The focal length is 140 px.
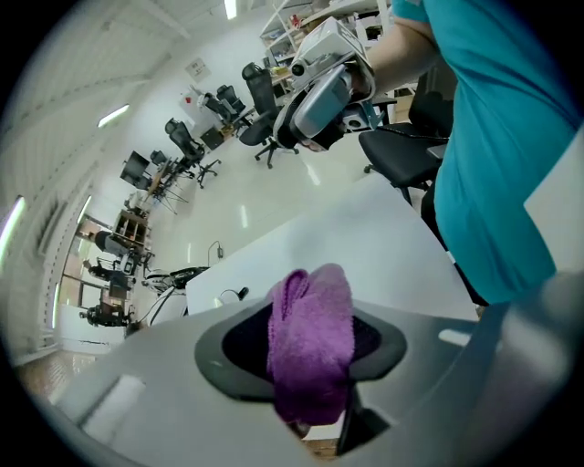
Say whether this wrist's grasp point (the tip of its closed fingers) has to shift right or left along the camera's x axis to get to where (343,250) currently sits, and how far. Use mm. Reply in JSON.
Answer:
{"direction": "right", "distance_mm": 100}

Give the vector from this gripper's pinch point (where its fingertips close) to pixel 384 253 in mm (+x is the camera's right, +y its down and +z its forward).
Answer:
(181, -5, 150)

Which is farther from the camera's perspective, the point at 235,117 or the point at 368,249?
the point at 235,117

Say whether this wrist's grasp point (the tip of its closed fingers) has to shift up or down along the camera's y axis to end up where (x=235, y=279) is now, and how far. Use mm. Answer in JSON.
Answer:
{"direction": "down", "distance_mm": 90}

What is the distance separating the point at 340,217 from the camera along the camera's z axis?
324mm

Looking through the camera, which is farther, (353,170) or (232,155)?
(232,155)

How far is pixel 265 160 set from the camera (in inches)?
70.52

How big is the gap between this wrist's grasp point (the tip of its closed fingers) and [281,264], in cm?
23.3

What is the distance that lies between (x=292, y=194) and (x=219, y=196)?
125.4cm

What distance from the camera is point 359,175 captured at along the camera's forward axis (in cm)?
116.0

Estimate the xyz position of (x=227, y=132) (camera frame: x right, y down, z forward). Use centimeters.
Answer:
(-164.3, -239.9, 278.0)

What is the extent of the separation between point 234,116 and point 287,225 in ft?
10.407

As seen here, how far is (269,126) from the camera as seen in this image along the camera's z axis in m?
1.276

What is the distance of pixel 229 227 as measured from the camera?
1591 mm

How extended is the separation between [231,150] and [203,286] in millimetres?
2859

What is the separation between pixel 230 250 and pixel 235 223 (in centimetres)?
33.2

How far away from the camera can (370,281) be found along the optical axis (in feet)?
0.828

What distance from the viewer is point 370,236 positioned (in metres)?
0.282

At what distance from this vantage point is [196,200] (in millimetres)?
2218

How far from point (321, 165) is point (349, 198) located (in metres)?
1.207

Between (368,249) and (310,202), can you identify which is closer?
(368,249)

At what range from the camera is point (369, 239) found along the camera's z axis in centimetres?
28.1

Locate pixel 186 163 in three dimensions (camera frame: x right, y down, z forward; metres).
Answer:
(-1.825, -1.128, 1.852)

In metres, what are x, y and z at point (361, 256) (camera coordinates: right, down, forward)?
(0.143, 0.056, 0.276)

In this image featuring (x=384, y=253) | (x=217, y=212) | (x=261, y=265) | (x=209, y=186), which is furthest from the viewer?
(x=209, y=186)

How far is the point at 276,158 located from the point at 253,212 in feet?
2.695

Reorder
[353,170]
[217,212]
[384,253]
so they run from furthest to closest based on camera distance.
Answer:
[217,212] > [353,170] > [384,253]
